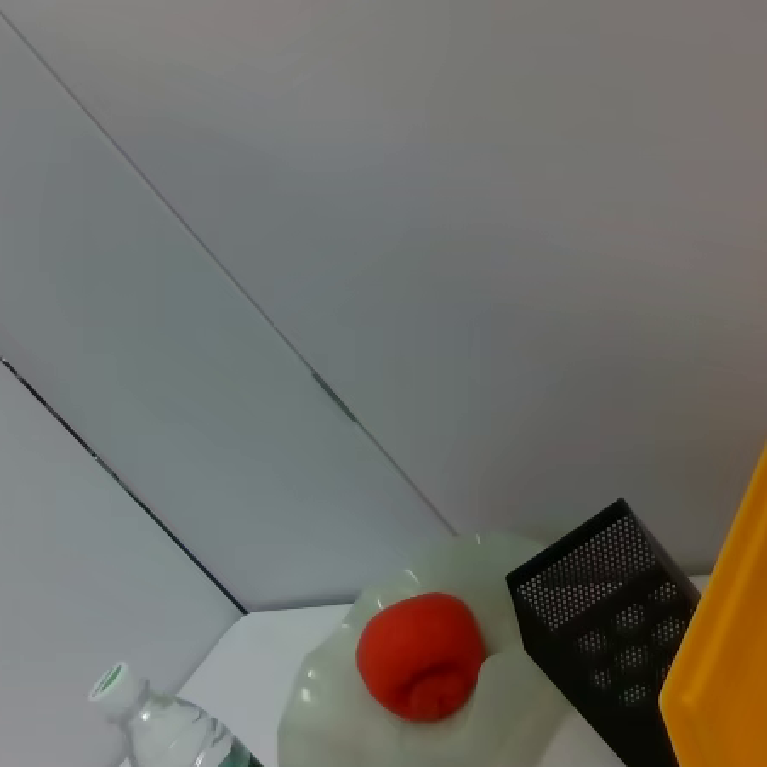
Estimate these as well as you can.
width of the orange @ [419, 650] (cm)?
approximately 8.3 centimetres

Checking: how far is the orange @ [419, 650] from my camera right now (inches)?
approximately 26.2 inches

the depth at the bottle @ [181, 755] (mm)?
approximately 616 millimetres

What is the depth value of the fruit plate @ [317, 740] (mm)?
approximately 691 millimetres

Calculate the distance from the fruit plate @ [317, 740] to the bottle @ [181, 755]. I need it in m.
approximately 0.113 metres

